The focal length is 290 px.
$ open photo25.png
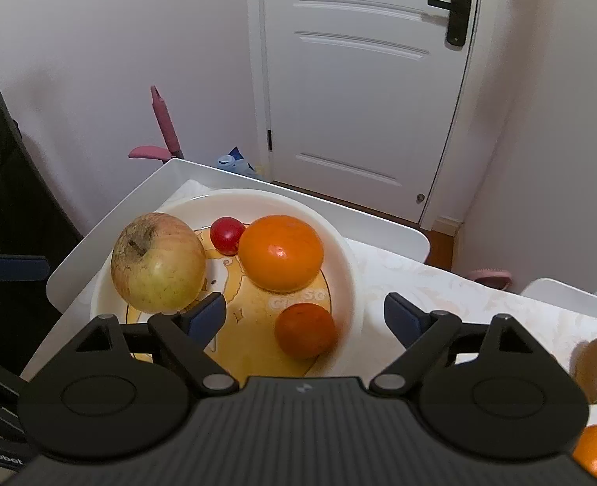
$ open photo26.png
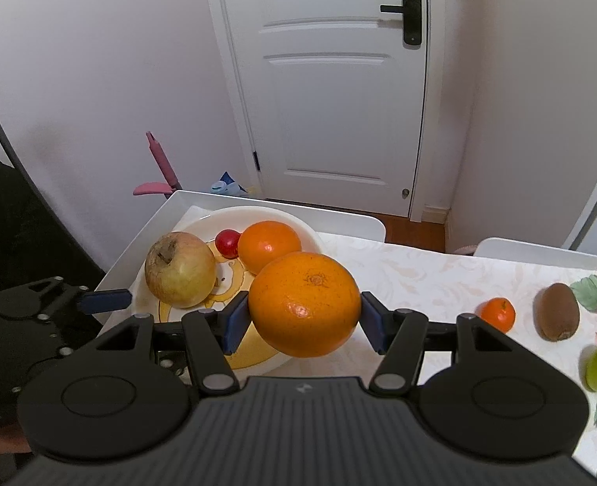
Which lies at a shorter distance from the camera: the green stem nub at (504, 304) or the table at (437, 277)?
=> green stem nub
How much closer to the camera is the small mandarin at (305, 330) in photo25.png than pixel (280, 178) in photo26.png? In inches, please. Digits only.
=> 49.7
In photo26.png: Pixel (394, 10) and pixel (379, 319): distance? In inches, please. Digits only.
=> 39.4
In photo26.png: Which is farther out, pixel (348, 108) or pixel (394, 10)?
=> pixel (348, 108)
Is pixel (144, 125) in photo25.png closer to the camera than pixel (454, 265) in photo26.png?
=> No.
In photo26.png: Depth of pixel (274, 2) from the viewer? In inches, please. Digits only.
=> 31.2
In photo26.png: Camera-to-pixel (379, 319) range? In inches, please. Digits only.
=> 4.1
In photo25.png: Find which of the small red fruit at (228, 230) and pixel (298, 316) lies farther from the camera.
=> small red fruit at (228, 230)
